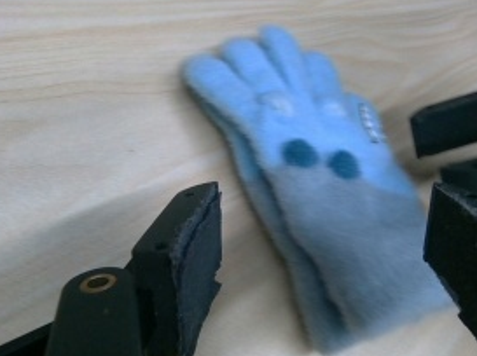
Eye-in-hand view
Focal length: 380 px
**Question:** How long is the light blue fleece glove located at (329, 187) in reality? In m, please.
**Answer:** Approx. 0.126m

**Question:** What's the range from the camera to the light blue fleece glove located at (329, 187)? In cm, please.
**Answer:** Approx. 13.6cm

